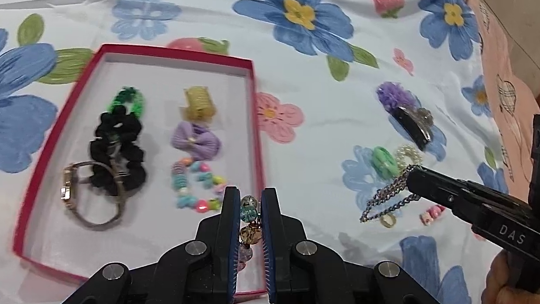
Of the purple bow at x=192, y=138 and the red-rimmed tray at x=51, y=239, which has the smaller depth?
I'd say the red-rimmed tray.
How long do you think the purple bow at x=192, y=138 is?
Around 51 mm long.
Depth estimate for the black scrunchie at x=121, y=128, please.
Maybe 235 mm.
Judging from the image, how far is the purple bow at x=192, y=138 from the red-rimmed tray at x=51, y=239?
The distance is about 173 mm.
